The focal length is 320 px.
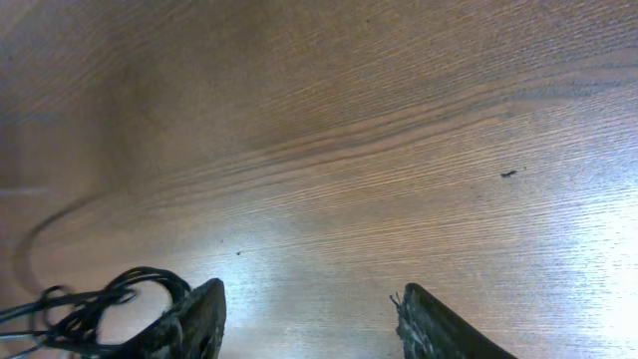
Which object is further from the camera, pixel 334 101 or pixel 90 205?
pixel 90 205

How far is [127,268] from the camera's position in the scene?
0.470 metres

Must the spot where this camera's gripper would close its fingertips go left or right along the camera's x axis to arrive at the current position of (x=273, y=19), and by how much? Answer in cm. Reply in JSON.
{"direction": "left", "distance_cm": 3.5}

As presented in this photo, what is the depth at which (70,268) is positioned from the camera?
0.536m

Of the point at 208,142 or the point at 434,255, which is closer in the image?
the point at 434,255

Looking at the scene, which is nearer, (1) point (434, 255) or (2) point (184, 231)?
(1) point (434, 255)

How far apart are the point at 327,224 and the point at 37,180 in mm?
472

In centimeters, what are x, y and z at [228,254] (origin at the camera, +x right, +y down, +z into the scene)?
(-10.2, 8.9, 37.7)

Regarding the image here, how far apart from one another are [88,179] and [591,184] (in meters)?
0.544

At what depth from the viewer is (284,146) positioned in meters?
0.301

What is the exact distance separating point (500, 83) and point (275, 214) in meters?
0.226

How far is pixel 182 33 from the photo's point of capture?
305mm

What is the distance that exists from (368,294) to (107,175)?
1.173 ft

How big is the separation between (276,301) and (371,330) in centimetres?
11.1

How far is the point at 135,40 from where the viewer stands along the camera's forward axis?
0.330 metres

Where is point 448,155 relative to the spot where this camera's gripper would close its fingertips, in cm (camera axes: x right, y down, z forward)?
(10.2, -5.3, 15.4)

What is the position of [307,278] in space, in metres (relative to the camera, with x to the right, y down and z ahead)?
(-0.009, 0.106, 0.343)

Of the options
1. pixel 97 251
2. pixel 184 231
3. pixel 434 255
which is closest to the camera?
pixel 434 255

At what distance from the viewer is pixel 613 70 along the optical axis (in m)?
0.196

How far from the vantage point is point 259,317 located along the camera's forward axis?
39.2 centimetres

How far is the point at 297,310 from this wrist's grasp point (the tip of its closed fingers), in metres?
0.293

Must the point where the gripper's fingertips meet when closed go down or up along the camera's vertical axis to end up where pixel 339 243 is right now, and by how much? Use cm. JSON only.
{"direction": "down", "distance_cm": 2.8}

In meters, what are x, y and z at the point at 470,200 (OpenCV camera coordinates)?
(0.121, 0.018, 0.253)

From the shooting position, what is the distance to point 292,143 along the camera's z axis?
0.297 meters

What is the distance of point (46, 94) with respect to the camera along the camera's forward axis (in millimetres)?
413

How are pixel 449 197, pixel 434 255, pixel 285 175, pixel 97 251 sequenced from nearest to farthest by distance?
pixel 449 197, pixel 434 255, pixel 285 175, pixel 97 251

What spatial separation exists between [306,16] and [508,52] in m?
0.149
